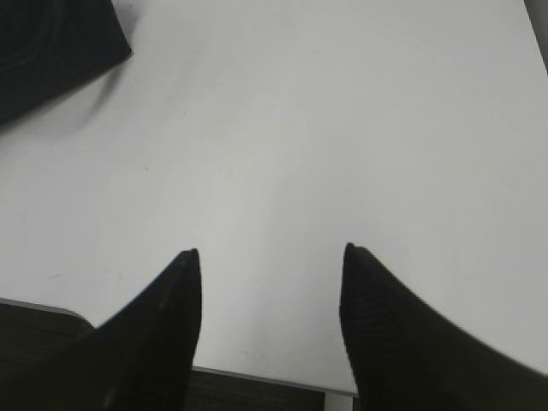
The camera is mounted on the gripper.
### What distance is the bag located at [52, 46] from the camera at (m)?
0.401

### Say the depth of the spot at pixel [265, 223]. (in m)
0.378

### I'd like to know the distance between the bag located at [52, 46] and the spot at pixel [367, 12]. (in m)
0.387

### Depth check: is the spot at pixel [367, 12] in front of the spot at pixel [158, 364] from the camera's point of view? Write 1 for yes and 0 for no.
0

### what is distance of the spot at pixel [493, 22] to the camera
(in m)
0.570

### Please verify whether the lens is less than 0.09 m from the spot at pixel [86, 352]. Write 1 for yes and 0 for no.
1

